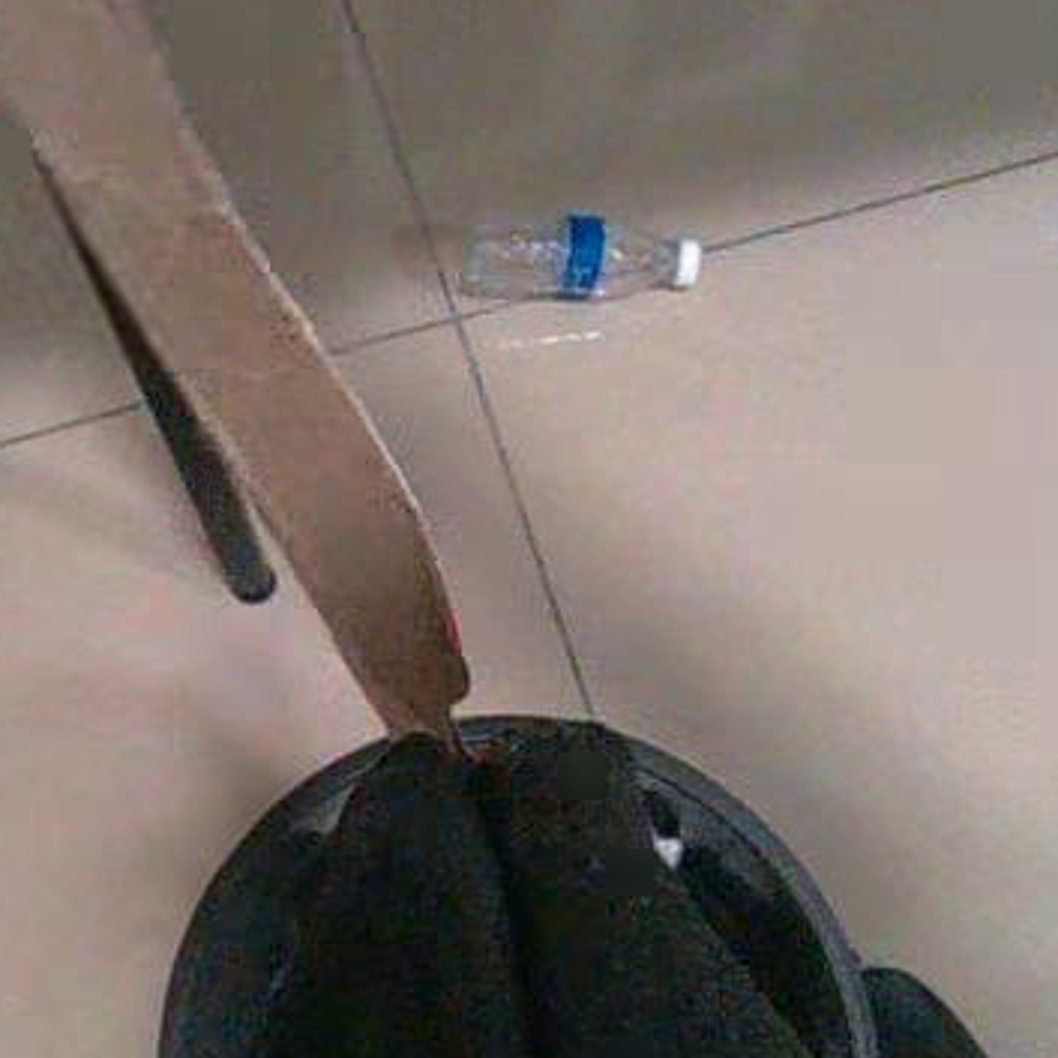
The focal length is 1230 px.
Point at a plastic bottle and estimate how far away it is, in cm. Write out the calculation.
Pixel: (582, 256)
Endpoints: (469, 256), (699, 256)
Apparent size = 699 - 469 = 230 px
True size ≈ 14.4 cm
Distance from the camera = focal length * true size / apparent size = 1230 * 14.4 / 230 = 77.0 cm
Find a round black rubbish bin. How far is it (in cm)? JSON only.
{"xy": [741, 870], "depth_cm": 46.0}
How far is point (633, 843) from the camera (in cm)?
7.4
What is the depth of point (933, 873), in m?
0.639
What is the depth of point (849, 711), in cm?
66.6
